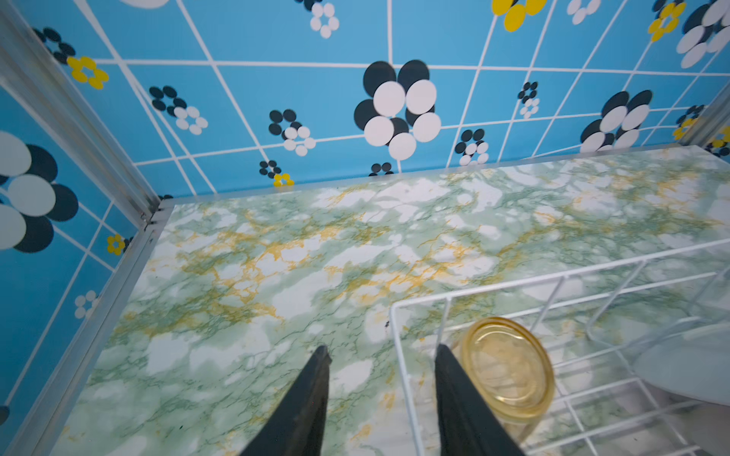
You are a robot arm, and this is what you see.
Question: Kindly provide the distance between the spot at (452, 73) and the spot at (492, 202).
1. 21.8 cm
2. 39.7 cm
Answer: 1. 21.8 cm

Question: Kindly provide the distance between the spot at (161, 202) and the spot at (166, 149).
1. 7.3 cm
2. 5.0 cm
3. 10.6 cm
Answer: 3. 10.6 cm

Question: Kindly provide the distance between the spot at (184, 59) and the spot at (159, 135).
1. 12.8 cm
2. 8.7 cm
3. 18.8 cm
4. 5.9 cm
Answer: 1. 12.8 cm

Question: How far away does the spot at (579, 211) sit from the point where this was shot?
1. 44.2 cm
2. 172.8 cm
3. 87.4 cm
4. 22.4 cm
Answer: 1. 44.2 cm

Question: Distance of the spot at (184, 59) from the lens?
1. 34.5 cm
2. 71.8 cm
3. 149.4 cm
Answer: 1. 34.5 cm

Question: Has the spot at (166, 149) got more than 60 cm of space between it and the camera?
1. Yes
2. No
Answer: 2. No

